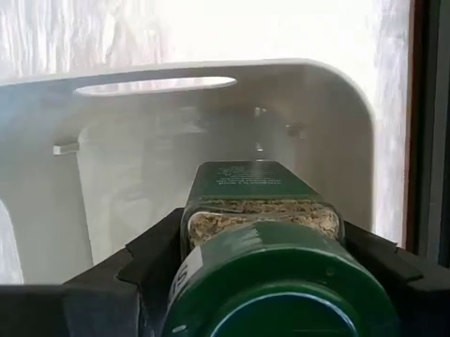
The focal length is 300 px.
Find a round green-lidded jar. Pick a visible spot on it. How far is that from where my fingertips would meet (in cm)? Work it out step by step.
Where the fingertips would meet: pixel (253, 222), depth ≈ 10.9 cm
Round green-lidded jar: pixel (271, 281), depth ≈ 5.5 cm
Ahead = object depth - fingertip depth = 5.5 - 10.9 = -5.4 cm
Right of the fingertips ≈ -0.2 cm
Down from the fingertips ≈ 0.2 cm
Straight-line distance = sqrt(ahead^2 + right^2 + down^2) = sqrt((-5.4)^2 + (-0.2)^2 + 0.2^2) = 5.4 cm
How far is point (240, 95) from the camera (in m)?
0.17
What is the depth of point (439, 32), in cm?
16.0
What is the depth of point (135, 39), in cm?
17.1
